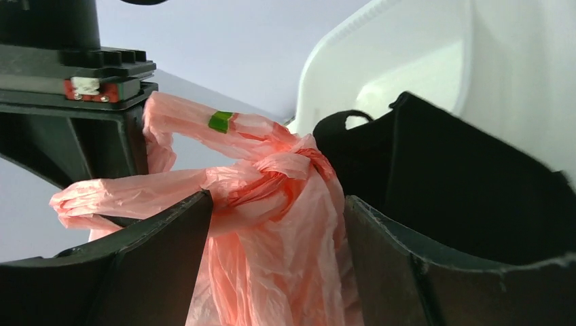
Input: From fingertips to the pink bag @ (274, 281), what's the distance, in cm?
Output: roughly 4.0 cm
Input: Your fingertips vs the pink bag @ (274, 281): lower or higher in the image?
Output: higher
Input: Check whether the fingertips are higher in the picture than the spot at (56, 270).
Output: yes
